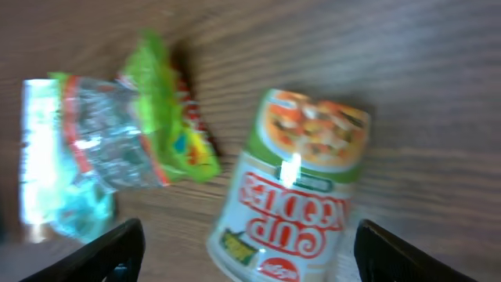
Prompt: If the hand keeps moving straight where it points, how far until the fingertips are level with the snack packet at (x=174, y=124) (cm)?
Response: 13.6cm

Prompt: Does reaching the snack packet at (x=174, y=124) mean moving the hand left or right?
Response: left

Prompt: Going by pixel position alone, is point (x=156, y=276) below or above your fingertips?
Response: below

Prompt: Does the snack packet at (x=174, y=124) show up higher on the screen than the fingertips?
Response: yes

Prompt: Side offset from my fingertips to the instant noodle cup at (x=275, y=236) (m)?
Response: right: 0.015m

